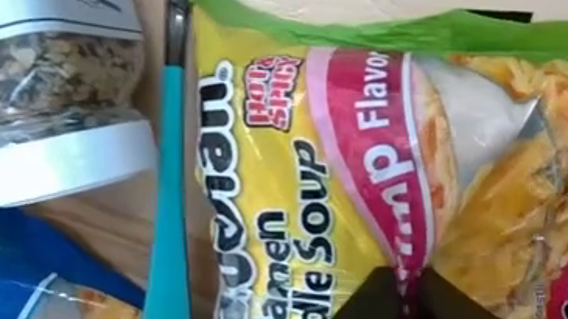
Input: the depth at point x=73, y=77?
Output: 12.1 centimetres
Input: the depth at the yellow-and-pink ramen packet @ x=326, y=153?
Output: 10.5 centimetres
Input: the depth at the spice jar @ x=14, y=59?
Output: 11.5 centimetres
